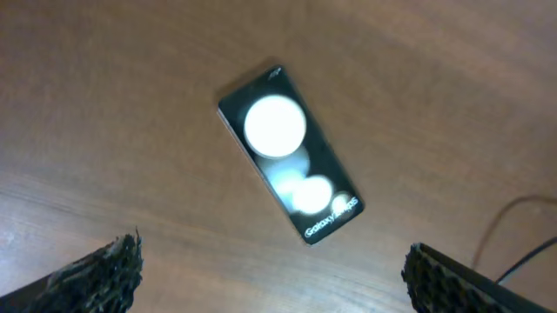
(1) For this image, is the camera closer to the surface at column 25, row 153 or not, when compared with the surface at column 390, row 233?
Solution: Yes
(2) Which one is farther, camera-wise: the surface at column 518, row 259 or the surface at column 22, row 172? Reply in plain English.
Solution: Given the surface at column 518, row 259 and the surface at column 22, row 172, the farther one from the lens is the surface at column 518, row 259.
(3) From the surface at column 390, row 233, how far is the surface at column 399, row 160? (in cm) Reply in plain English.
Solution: Measured in 3D, the distance from the surface at column 390, row 233 to the surface at column 399, row 160 is 7.8 centimetres.
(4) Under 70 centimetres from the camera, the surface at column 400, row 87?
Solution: Yes
